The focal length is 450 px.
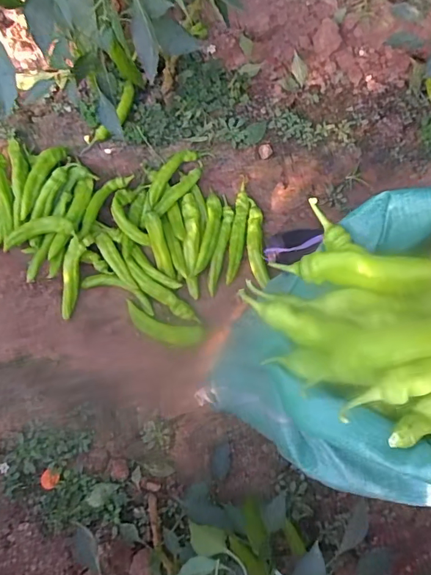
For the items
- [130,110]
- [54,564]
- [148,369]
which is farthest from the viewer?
[130,110]

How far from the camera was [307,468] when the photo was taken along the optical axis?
20.19 inches

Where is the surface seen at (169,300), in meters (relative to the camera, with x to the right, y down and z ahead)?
(-0.107, 0.029, 1.043)

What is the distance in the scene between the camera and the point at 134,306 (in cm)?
105.5

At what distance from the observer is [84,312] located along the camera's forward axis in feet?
3.433

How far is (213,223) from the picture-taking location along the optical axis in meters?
1.080

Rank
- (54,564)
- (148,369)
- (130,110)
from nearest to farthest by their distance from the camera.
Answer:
(54,564)
(148,369)
(130,110)

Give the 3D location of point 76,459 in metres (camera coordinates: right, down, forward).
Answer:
(-0.291, 0.360, 0.940)

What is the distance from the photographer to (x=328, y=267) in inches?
19.58

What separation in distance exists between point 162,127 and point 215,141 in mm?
138

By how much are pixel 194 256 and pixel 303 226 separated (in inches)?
11.61

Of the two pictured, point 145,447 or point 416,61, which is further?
point 416,61

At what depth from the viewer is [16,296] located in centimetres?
106.9

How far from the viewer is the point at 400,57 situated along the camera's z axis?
1118mm

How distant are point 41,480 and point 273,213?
798mm

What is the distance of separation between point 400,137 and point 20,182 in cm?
93.6

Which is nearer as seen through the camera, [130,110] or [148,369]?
[148,369]

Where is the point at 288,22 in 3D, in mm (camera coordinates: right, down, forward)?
(183, -664, 1122)

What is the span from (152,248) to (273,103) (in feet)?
1.597

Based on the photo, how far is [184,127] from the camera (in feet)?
3.703

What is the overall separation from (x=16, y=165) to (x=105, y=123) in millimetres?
243

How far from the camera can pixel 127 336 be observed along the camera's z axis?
3.441 ft
